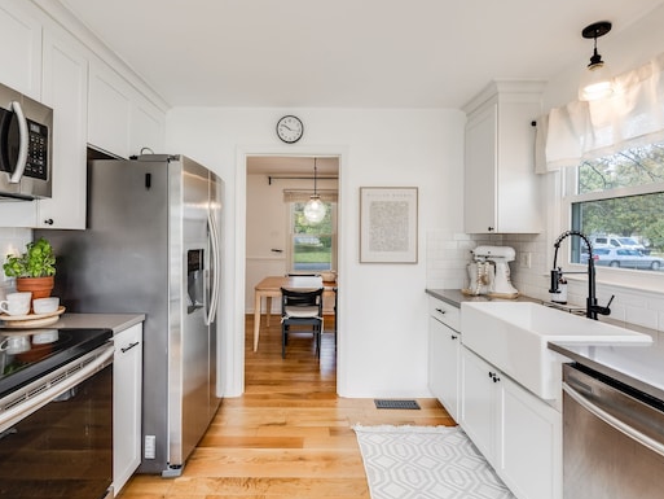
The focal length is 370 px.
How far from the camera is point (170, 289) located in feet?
6.40

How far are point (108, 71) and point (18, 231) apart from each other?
103 centimetres

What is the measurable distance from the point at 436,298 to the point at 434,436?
37.2 inches

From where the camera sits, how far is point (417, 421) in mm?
2685

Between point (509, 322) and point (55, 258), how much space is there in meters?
2.35

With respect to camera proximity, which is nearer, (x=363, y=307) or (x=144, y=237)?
(x=144, y=237)

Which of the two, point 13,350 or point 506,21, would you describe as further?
point 506,21

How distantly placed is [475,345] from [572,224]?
3.43 feet

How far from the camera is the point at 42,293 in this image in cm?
173

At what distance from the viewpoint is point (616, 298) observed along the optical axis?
1.99m

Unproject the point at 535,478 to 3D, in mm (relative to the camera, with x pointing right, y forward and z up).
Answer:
(855, 1625, -969)

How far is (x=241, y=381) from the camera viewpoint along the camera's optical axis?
3.01 m

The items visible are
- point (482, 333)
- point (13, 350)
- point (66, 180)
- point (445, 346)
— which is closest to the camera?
point (13, 350)

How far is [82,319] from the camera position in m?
1.80

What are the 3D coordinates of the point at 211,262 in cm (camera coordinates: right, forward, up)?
(-83, 247, -9)

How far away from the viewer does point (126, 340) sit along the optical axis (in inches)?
69.8

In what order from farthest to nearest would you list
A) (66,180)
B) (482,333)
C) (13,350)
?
(482,333), (66,180), (13,350)

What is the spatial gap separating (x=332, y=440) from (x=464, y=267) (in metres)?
1.69

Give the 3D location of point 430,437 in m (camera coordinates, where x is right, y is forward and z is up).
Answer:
(0.64, 2.48, -1.24)

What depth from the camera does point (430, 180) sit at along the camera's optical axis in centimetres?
307

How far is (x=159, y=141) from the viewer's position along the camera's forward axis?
2828 millimetres

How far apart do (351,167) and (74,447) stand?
2465mm

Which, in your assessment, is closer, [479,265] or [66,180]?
[66,180]
